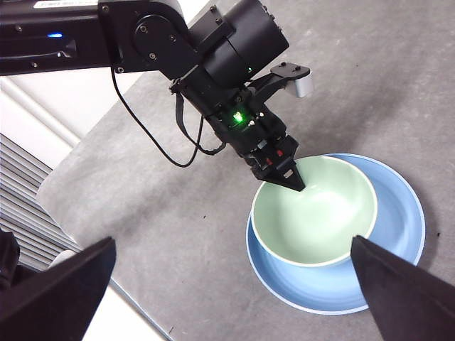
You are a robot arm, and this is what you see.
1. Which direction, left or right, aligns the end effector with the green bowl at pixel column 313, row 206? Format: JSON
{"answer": "right"}
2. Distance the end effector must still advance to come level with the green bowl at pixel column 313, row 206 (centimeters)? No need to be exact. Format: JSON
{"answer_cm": 24}
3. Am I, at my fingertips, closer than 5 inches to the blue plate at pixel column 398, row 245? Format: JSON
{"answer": false}
